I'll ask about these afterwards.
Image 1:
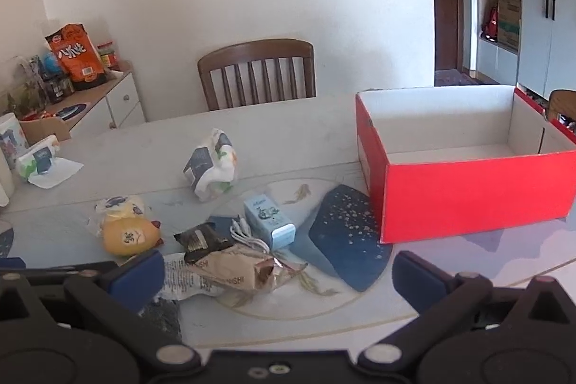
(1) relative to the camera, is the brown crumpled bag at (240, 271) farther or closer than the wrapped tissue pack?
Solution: closer
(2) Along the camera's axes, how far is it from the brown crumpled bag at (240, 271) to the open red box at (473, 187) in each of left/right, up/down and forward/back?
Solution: 24.5 cm right / 7.6 cm up / 1.6 cm forward
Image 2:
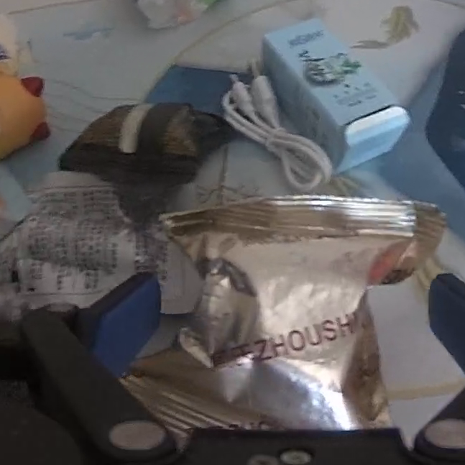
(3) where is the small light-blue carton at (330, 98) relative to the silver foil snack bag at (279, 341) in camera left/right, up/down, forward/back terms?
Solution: 1.8 cm right / 7.1 cm up / 9.0 cm forward
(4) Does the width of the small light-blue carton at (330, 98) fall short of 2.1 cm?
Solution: no
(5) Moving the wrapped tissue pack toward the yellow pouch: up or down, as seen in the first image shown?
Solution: down
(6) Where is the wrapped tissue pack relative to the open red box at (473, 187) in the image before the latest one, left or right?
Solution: left
